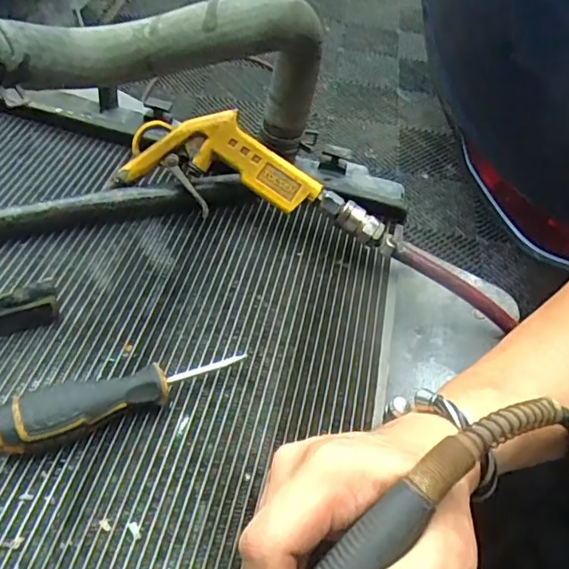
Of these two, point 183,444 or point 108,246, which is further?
point 108,246

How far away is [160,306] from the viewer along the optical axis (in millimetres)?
382

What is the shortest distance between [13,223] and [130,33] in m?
0.161

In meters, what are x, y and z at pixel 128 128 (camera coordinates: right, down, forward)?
(-0.139, -0.139, 0.474)

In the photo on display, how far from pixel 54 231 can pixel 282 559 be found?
294 mm

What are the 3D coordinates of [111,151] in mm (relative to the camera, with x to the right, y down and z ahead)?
(-154, -119, 474)

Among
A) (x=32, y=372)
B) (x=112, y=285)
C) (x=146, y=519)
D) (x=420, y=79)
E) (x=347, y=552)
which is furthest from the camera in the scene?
(x=420, y=79)

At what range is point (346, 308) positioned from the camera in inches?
16.24

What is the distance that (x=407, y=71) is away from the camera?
1.845m

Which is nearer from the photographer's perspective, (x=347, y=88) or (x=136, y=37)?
(x=136, y=37)

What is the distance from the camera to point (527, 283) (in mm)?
1322

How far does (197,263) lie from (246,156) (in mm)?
91

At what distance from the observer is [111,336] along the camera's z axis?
0.360m

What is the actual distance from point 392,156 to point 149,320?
1.311 m

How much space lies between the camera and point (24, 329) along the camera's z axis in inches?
13.89

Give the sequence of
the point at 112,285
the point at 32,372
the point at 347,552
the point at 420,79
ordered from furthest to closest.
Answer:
the point at 420,79 > the point at 112,285 > the point at 32,372 > the point at 347,552

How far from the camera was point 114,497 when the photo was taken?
303mm

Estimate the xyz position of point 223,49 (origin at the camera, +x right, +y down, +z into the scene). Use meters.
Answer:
(-0.039, -0.148, 0.336)

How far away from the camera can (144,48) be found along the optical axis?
1.114ft

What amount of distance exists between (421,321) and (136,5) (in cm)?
200.0

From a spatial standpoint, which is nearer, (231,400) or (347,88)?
(231,400)

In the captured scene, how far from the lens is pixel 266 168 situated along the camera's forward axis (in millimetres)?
412

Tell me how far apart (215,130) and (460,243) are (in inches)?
41.80
